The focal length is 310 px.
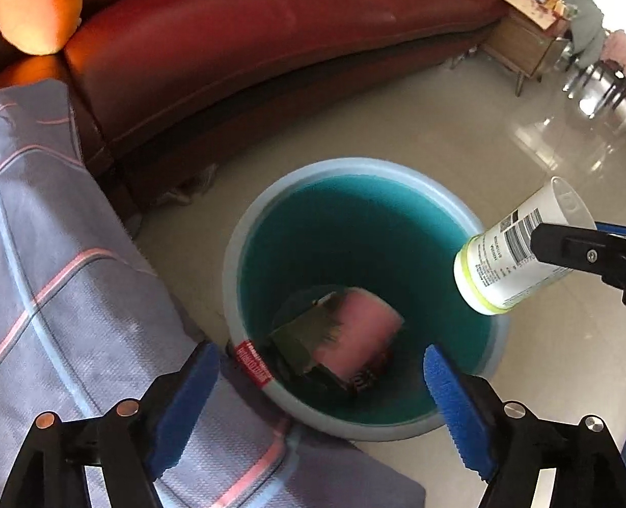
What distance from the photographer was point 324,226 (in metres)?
0.33

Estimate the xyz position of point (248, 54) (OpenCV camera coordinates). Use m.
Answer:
(-0.112, -0.345, 0.454)

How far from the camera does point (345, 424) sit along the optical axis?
6.93 inches

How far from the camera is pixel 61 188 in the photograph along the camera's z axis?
0.581ft

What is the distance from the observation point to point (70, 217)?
0.16 m

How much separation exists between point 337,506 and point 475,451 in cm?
8.8

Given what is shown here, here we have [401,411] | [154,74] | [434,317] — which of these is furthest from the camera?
[154,74]

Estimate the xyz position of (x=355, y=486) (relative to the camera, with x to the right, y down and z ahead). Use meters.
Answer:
(0.021, 0.119, 0.128)

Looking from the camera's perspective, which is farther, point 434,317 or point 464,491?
point 464,491

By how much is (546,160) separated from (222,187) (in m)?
1.29

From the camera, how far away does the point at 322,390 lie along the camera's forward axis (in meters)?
0.31

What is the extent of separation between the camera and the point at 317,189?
0.27 metres

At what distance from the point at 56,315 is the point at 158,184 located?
1.664 feet

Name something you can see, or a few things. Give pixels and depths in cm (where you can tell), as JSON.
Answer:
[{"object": "checked purple cloth", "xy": [48, 266]}, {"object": "pink paper cup", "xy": [364, 325]}, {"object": "teal bin", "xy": [238, 261], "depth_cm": 21.6}]

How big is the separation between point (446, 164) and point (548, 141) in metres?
0.80

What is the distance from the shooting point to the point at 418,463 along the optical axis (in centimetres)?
52.1

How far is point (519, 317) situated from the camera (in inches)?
27.10

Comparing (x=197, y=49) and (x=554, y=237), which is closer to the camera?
(x=554, y=237)
